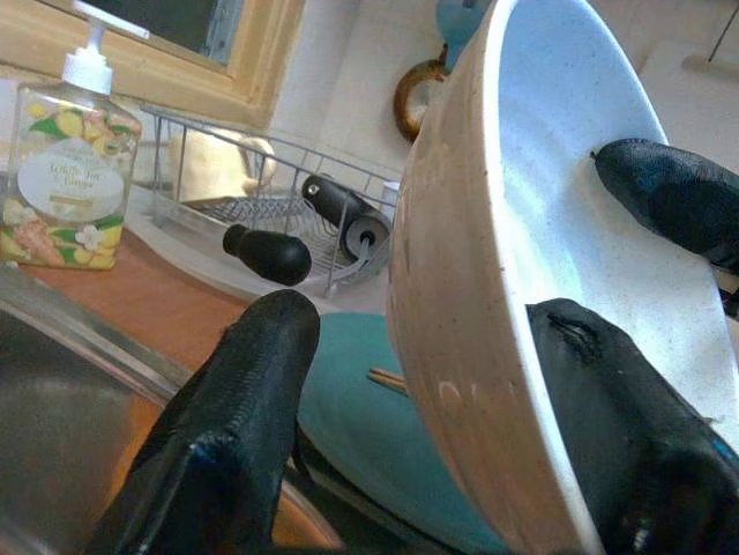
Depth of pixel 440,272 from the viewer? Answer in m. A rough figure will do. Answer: The depth is 0.08 m.
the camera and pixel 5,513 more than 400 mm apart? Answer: no
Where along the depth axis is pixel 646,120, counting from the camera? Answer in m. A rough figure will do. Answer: That's 0.17 m.
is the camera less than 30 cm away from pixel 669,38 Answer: no
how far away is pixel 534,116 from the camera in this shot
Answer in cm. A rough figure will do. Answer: Pixel 534,116 sits about 16 cm away.
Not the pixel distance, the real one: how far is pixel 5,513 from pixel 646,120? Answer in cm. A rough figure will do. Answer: Roughly 40 cm.
